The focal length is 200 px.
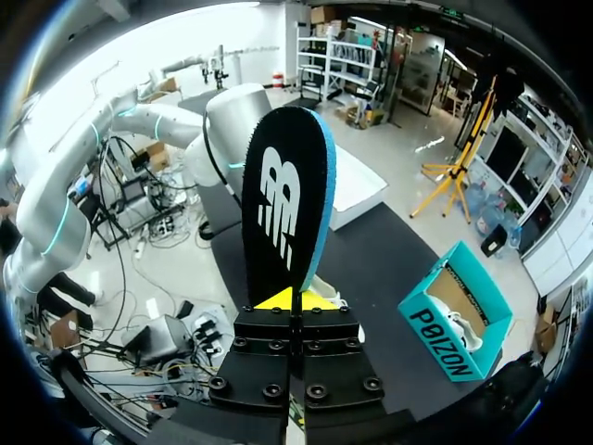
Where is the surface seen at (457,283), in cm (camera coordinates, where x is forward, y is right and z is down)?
(54.3, 61.8, 25.1)

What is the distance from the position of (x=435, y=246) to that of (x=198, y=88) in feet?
16.14

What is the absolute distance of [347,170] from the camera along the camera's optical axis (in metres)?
0.78

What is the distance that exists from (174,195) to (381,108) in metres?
3.63

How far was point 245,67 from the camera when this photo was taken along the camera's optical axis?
140.79 inches

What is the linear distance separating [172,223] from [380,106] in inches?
149.06

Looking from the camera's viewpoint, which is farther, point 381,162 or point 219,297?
point 381,162

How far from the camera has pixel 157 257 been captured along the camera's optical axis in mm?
1412

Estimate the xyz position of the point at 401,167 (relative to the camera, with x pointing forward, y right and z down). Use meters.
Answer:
(2.298, 1.382, -0.684)

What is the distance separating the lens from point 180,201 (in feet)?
5.57

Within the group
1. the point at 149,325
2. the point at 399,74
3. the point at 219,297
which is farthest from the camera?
the point at 399,74

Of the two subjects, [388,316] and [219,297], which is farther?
[219,297]

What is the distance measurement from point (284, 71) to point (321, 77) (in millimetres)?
1052

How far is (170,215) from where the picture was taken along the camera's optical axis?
167.4 cm

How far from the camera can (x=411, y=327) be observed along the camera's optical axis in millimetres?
475

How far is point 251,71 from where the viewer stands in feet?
12.39

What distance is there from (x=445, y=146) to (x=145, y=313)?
506.5 cm

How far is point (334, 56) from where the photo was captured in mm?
2899

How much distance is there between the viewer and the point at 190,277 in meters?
1.33

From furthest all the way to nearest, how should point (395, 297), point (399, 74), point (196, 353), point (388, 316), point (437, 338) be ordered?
point (399, 74), point (196, 353), point (395, 297), point (388, 316), point (437, 338)

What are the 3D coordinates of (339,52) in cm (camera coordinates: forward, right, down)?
(272.8, 80.7, -322.6)

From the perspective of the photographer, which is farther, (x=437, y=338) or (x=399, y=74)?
(x=399, y=74)

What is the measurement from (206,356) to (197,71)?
4.62 m
